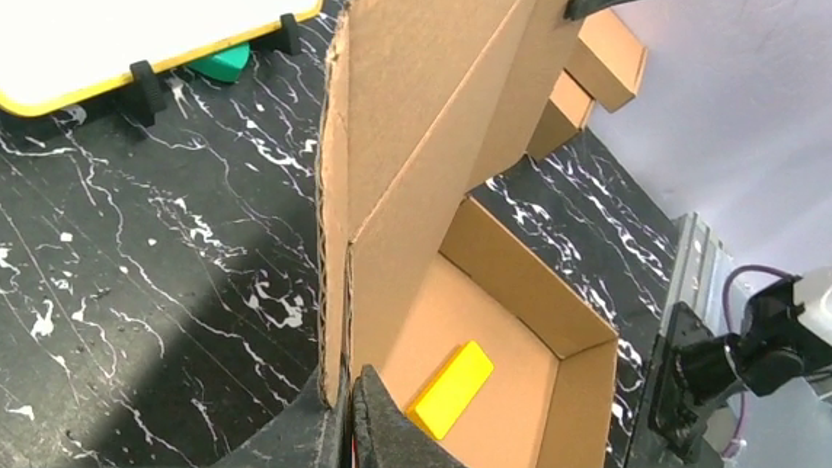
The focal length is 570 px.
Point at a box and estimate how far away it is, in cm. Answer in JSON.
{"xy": [568, 111], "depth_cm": 58.8}
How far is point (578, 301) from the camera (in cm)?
46.8
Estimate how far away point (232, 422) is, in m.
0.339
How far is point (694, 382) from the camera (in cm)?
59.6
